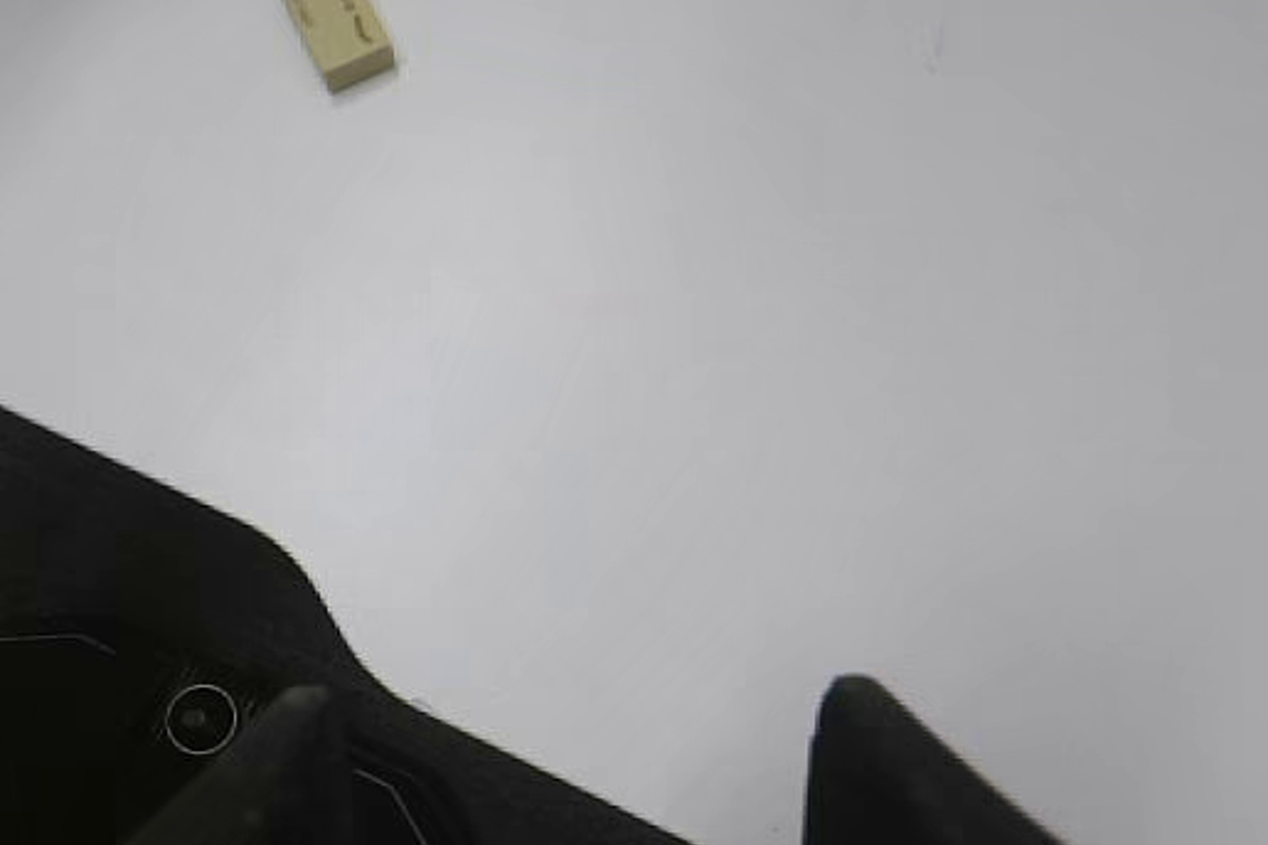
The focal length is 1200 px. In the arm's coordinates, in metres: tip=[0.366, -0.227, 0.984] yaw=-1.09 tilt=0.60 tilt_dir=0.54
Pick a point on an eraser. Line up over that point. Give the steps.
Eraser: pixel (338, 25)
Where the gripper would land: (599, 746)
Offset right in the picture ≈ -0.070 m
Offset up in the picture ≈ 0.198 m
Picture right, in the arm's axes = (cos(yaw), sin(yaw)) = (cos(-1.09), sin(-1.09)) = (0.462, -0.887)
Picture up, in the arm's axes = (-sin(yaw), cos(yaw)) = (0.887, 0.462)
Move = offset right * picture right + offset up * picture up = -0.070 * (0.462, -0.887) + 0.198 * (0.887, 0.462) = (0.143, 0.154) m
Target = tip + move = (0.366, -0.227) + (0.143, 0.154) = (0.509, -0.073) m
Distance to move = sqrt(0.143^2 + 0.154^2) = 0.210 m
Lined up before moving (within 0.02 m)? 0.210 >= 0.02, so no
